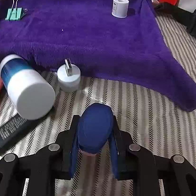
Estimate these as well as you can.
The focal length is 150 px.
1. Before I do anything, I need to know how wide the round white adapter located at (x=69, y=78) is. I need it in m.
0.027 m.
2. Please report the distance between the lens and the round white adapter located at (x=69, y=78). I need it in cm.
13.7 cm.
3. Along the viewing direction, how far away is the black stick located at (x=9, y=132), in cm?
11.2 cm.
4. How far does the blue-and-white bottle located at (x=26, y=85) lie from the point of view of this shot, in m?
0.100 m.
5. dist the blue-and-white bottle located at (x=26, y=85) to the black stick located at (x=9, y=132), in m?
0.054 m.
